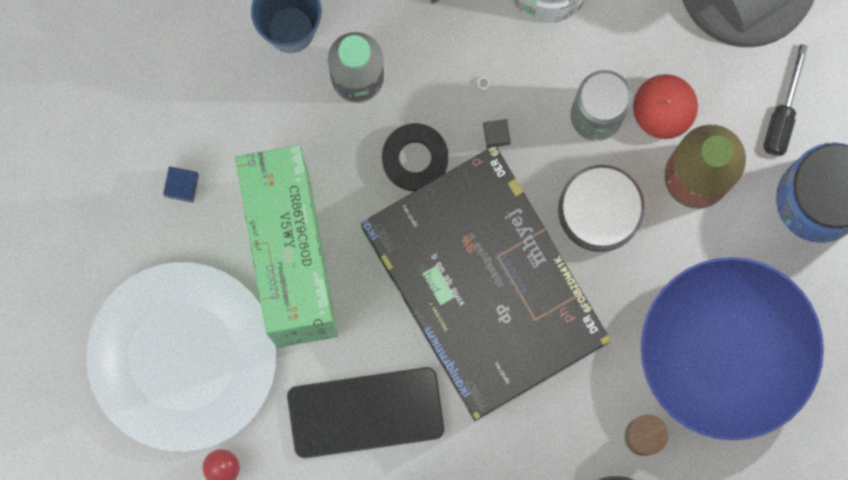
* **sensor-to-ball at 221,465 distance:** 2.91 m
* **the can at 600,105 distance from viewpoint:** 2.85 m
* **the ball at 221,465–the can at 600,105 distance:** 0.51 m
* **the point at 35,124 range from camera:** 2.98 m
